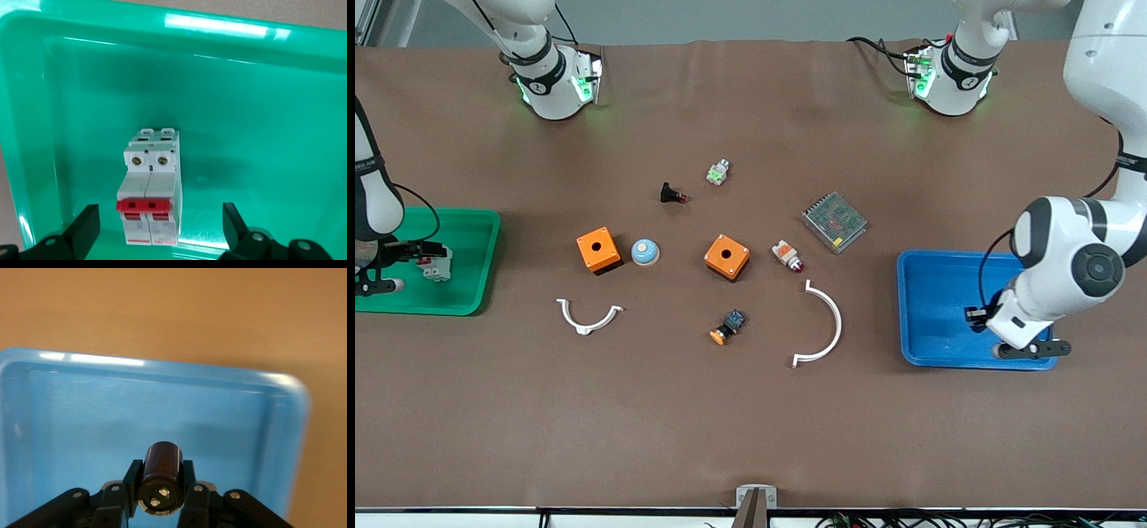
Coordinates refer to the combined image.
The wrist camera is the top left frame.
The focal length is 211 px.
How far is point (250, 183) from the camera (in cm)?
19.3
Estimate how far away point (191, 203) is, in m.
0.207
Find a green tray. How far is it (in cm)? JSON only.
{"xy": [244, 108], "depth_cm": 16.7}
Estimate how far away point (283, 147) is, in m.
0.177
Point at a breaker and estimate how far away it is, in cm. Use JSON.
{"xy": [149, 187], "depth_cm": 13.1}
